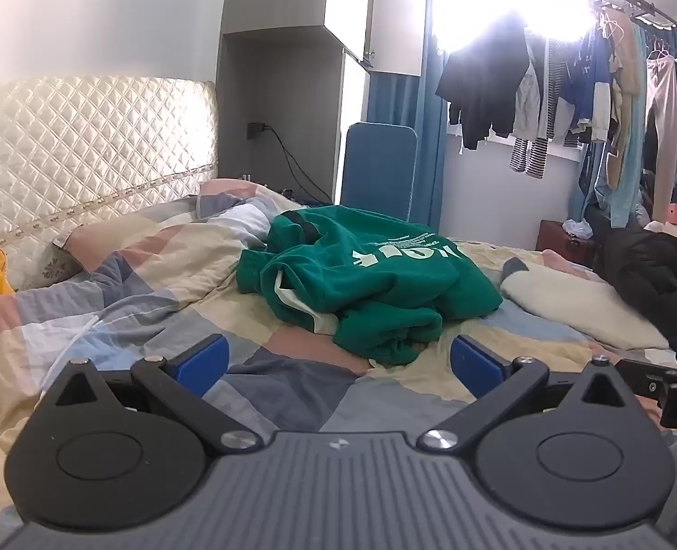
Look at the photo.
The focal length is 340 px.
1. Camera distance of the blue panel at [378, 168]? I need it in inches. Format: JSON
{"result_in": 70.4}
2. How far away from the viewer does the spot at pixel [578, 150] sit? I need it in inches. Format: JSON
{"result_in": 88.8}
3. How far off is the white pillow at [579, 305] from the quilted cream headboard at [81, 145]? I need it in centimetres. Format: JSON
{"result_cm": 142.8}
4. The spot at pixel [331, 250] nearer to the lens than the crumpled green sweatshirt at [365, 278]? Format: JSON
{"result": false}
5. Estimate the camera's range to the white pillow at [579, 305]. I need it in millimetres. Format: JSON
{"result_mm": 699}
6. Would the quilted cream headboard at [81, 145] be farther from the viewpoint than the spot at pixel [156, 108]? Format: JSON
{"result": false}
